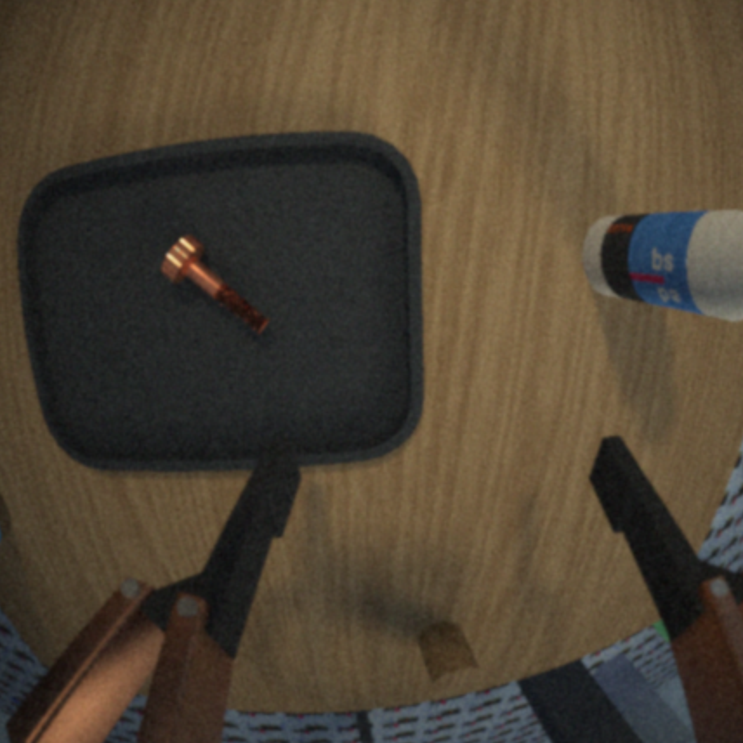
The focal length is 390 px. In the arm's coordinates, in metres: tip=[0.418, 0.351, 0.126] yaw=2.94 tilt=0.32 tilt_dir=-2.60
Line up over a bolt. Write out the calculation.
Bolt: at (195, 269)
Where the gripper would land: (405, 391)
Offset right in the image ≈ -0.086 m
Offset up in the image ≈ 0.056 m
Image right, in the arm's axes = (cos(yaw), sin(yaw)) = (cos(2.94), sin(2.94)) = (-0.980, 0.200)
Image up, in the arm's axes = (-sin(yaw), cos(yaw)) = (-0.200, -0.980)
Move = offset right × image right + offset up × image up = -0.086 × (-0.980, 0.200) + 0.056 × (-0.200, -0.980) = (0.073, -0.072) m
New position = tip + move = (0.418, 0.351) + (0.073, -0.072) = (0.491, 0.279) m
Distance to move = √(0.073² + (-0.072)²) = 0.103 m
Lined up before moving (within 0.02 m)? 0.103 ≥ 0.02, so no
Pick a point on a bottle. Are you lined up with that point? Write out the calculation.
Bottle: at (709, 263)
Where the gripper would land: (405, 391)
Offset right in the image ≈ 0.092 m
Offset up in the image ≈ 0.065 m
Image right, in the arm's axes = (cos(yaw), sin(yaw)) = (cos(2.94), sin(2.94)) = (-0.980, 0.200)
Image up, in the arm's axes = (-sin(yaw), cos(yaw)) = (-0.200, -0.980)
Move = offset right × image right + offset up × image up = 0.092 × (-0.980, 0.200) + 0.065 × (-0.200, -0.980) = (-0.103, -0.045) m
New position = tip + move = (0.418, 0.351) + (-0.103, -0.045) = (0.315, 0.306) m
Distance to move = √((-0.103)² + (-0.045)²) = 0.112 m
Lined up (within 0.02 m)? 0.112 ≥ 0.02, so no
